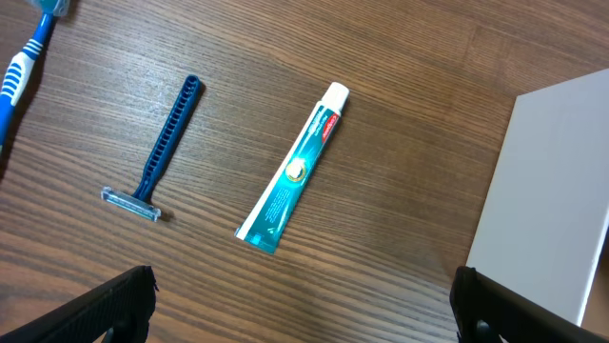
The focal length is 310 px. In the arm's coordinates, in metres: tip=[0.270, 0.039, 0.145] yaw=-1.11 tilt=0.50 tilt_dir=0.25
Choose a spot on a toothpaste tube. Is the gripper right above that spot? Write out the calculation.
Toothpaste tube: at (261, 230)
Going straight down, the gripper lands at: (282, 220)
Gap right in the image ≈ -0.017 m
Gap up in the image ≈ -0.009 m
Image right, in the arm's axes = (cos(yaw), sin(yaw)) = (cos(-1.11), sin(-1.11)) = (0.445, -0.896)
Image up, in the arm's axes = (-sin(yaw), cos(yaw)) = (0.896, 0.445)
Move = gap right * image right + gap up * image up = -0.017 * (0.445, -0.896) + (-0.009) * (0.896, 0.445) = (-0.016, 0.011) m
Target = tip + move = (0.270, 0.039) + (-0.016, 0.011) = (0.254, 0.050) m
Distance to move = sqrt((-0.016)^2 + 0.011^2) = 0.019 m
Lined up (within 0.02 m)? 0.019 < 0.02, so yes
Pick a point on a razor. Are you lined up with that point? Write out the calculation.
Razor: at (134, 203)
Going straight down, the gripper lands at: (282, 220)
Gap right in the image ≈ -0.107 m
Gap up in the image ≈ 0.013 m
Image right, in the arm's axes = (cos(yaw), sin(yaw)) = (cos(-1.11), sin(-1.11)) = (0.445, -0.896)
Image up, in the arm's axes = (-sin(yaw), cos(yaw)) = (0.896, 0.445)
Move = gap right * image right + gap up * image up = -0.107 * (0.445, -0.896) + 0.013 * (0.896, 0.445) = (-0.036, 0.102) m
Target = tip + move = (0.270, 0.039) + (-0.036, 0.102) = (0.234, 0.141) m
Distance to move = sqrt((-0.036)^2 + 0.102^2) = 0.108 m
Lined up (within 0.02 m)? 0.108 >= 0.02, so no
